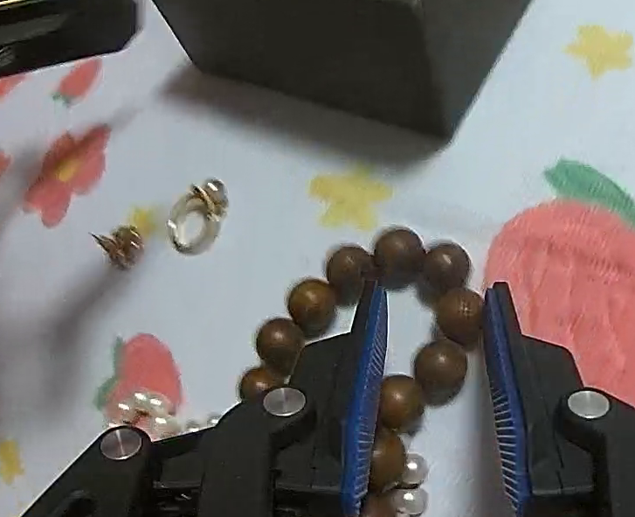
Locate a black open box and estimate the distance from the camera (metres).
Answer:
(350,42), 0.146 metres

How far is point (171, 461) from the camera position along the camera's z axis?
0.269 ft

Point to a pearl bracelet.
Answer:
[149, 407]

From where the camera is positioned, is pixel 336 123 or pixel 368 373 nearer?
pixel 368 373

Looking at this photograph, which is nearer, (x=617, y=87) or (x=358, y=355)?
(x=358, y=355)

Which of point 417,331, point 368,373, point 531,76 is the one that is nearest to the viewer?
point 368,373

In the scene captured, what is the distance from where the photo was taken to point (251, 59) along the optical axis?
190mm

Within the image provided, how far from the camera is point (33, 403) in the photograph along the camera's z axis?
0.581ft

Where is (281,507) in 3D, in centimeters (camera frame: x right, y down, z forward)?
(-0.7, 3.6, 7.3)

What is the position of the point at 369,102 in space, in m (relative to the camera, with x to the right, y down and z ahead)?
(0.016, -0.050, 0.170)

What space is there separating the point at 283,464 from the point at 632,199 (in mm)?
119

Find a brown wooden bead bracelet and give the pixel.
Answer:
(398,255)

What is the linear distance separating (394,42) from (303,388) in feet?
0.305

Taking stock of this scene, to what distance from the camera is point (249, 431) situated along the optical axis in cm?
7.9

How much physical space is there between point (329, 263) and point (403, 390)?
1.65 inches

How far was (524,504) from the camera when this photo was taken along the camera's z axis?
66 mm

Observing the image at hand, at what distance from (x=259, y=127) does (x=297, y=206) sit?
0.043 m

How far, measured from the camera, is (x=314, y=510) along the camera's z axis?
0.072 metres

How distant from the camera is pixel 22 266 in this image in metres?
0.213

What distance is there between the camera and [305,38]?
0.157 metres
